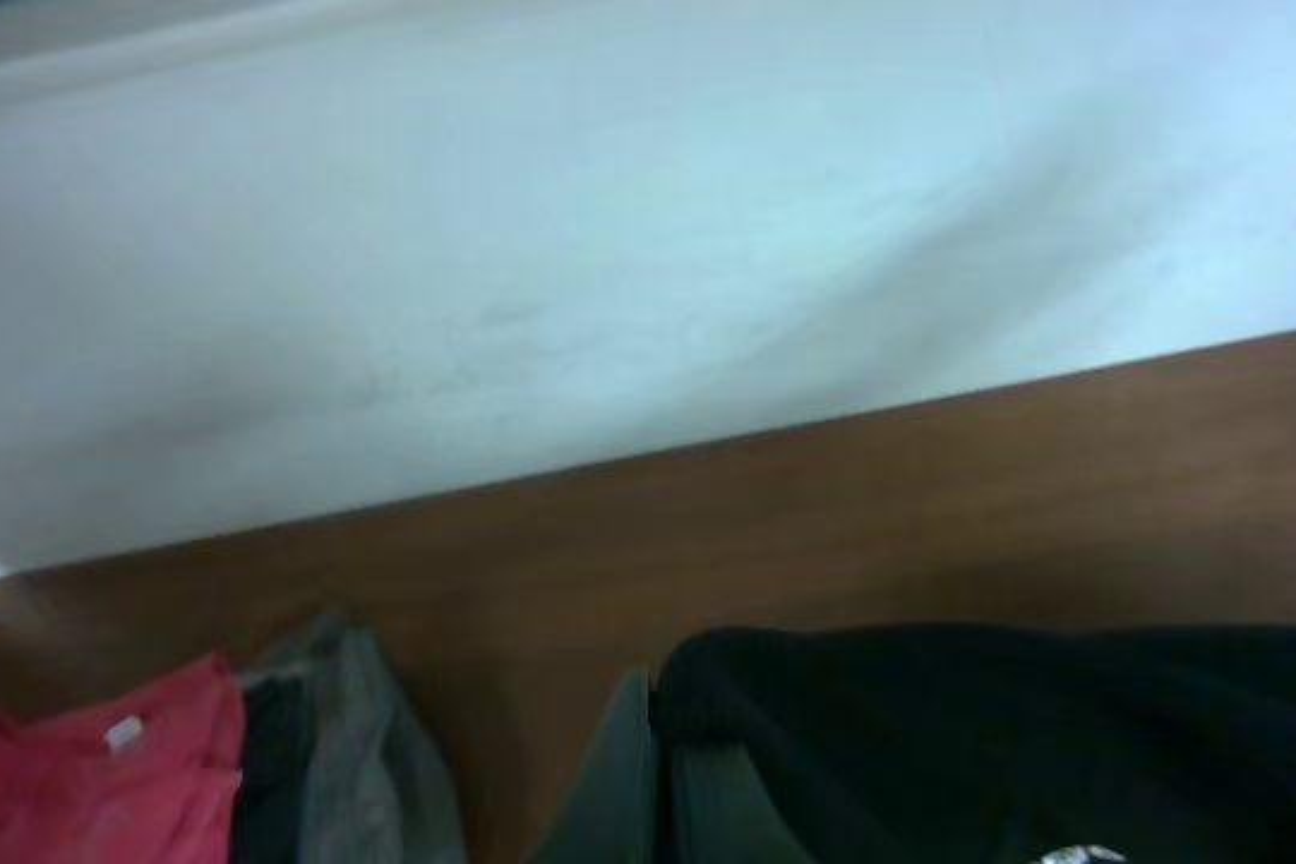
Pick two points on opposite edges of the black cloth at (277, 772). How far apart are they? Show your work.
Real size ≈ 3.5 cm
Endpoints: (242, 769), (304, 775)
Size in pixels = sqrt((304 - 242)^2 + (775 - 769)^2) = 62 px
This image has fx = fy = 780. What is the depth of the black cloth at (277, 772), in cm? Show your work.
Distance = focal length * real size / size in pixels = 780 * 3.5 / 62 = 44.0 cm
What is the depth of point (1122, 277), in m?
0.556
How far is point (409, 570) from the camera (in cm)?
60.7
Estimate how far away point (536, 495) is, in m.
0.633
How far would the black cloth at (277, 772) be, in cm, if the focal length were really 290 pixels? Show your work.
Distance = focal length * real size / size in pixels = 290 * 3.5 / 62 = 16.4 cm
